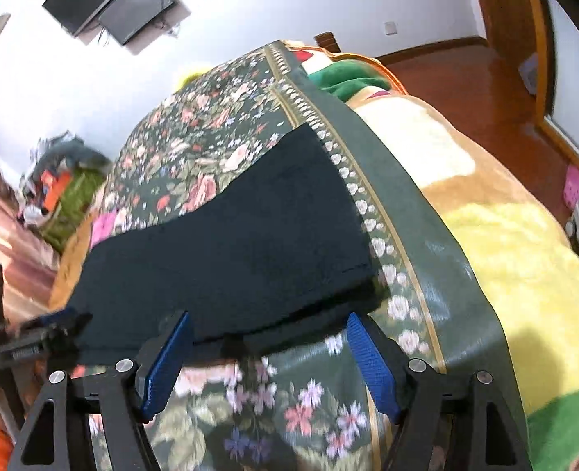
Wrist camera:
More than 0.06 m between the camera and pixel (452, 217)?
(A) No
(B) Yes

B

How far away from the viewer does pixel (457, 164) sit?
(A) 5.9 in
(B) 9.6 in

A

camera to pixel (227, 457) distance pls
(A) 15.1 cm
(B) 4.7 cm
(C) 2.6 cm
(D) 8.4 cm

D

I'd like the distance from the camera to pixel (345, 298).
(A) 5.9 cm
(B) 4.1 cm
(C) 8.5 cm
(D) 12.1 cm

D

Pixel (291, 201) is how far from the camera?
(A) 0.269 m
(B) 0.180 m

B

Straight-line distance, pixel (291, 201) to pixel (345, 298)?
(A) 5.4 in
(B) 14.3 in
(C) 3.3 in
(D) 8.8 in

C

